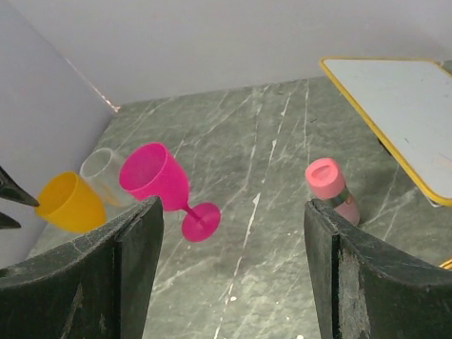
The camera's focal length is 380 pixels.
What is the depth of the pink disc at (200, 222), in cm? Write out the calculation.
Physical size ≈ 7.3 cm
Opposite edges: (185, 238), (216, 207)
Size in pixels = √((216 - 185)² + (238 - 207)²) = 44 px
Depth = focal length × physical size / size in pixels = 380 × 7.3 / 44 = 63.0 cm
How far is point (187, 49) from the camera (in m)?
0.780
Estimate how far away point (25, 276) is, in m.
0.071
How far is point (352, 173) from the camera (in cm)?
57.0
